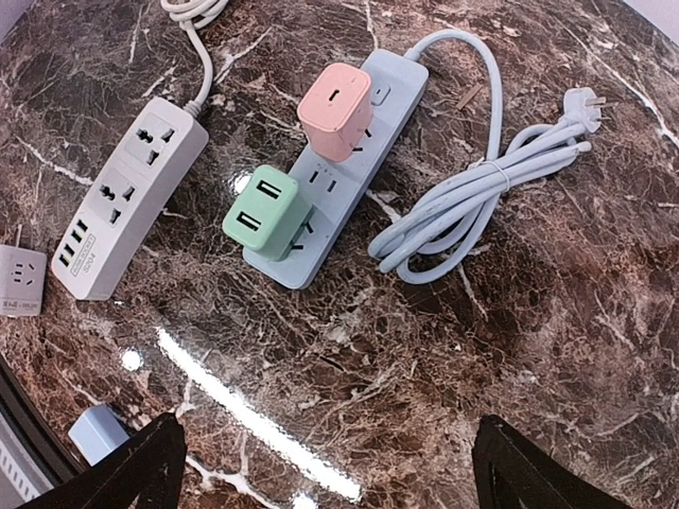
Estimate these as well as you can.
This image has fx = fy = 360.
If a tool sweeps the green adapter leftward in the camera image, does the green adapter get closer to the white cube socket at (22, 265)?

yes

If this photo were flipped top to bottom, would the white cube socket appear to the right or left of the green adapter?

left

